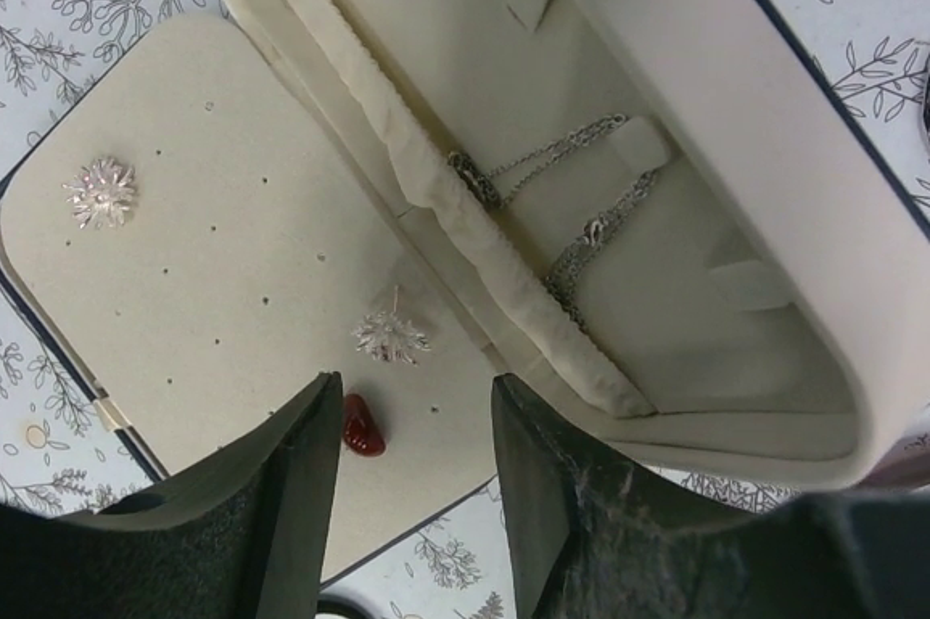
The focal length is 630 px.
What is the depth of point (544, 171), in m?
0.116
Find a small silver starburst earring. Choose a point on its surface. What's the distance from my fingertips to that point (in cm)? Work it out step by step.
Where the fingertips would meet: pixel (417, 388), depth ≈ 14.9 cm
Small silver starburst earring: pixel (102, 198), depth ≈ 17.5 cm
Ahead = object depth - fingertip depth = 17.5 - 14.9 = 2.6 cm
Right of the fingertips ≈ -8.8 cm
Down from the fingertips ≈ -5.0 cm
Straight-line distance = √(ahead² + right² + down²) = √(2.6² + (-8.8)² + (-5.0)²) = 10.4 cm
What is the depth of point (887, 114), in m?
0.170
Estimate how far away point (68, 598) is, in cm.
4.1
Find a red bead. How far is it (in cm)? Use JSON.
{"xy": [362, 438], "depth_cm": 17.1}
